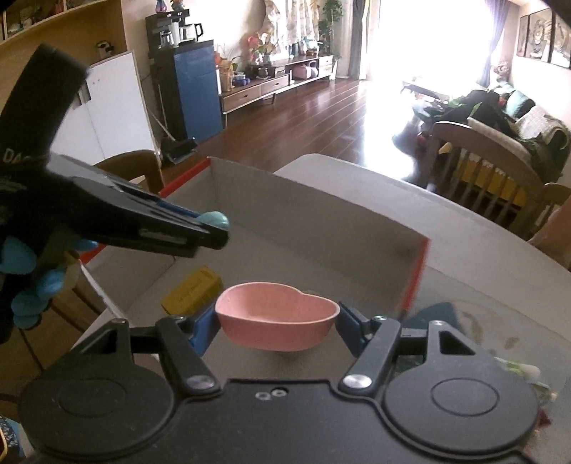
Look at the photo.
Question: Give the depth of the surface at (75,135) relative to the camera. In mm, please. Roughly is fine.
Answer: approximately 1189 mm

Question: camera to the surface at (145,131) distance pls
In mm, please. Roughly is fine.
Answer: approximately 1625 mm

Question: Which is closer to the camera if you compare the surface at (363,330) and the surface at (440,137)?
Answer: the surface at (363,330)

Question: Give me the range from the camera to the surface at (251,358). In mm, please. Roughly is fine.
Answer: approximately 261 mm

Question: Can you estimate how far the surface at (147,234) is from the surface at (75,135) (mm)? Roughly is fine.
Answer: approximately 1746 mm

Question: distance camera the surface at (147,234)
In mm, please. Roughly is fine.
Answer: approximately 126 mm

